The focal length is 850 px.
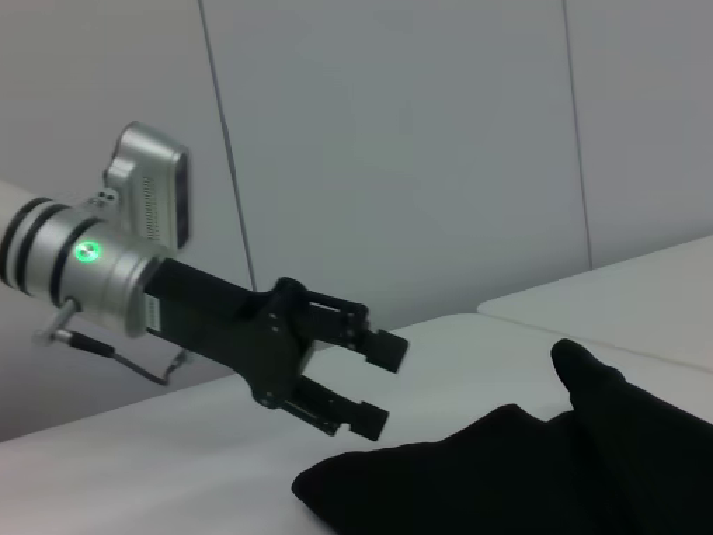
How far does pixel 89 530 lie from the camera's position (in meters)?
0.522

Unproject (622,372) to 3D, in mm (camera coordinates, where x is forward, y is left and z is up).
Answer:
(636, -195, -77)

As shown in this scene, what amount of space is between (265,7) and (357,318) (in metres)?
0.474

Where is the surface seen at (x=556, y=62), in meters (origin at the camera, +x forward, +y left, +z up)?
(0.957, -0.223, 0.229)

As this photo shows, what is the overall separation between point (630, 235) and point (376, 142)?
35.4 centimetres

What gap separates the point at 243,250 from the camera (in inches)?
33.29

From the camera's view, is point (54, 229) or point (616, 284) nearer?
point (54, 229)

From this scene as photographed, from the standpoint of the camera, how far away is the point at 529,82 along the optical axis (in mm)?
948

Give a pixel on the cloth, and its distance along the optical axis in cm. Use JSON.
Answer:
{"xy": [576, 496], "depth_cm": 43.6}

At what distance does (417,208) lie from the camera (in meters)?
0.917

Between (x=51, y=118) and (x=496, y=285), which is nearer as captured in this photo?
(x=51, y=118)

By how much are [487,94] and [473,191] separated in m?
0.106

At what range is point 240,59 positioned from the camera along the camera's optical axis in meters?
0.816

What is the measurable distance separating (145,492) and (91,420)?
0.192 meters

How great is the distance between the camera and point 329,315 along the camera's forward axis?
1.457 feet

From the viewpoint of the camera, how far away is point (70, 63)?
755mm

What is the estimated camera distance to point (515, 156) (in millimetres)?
956

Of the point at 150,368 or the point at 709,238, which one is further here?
the point at 709,238
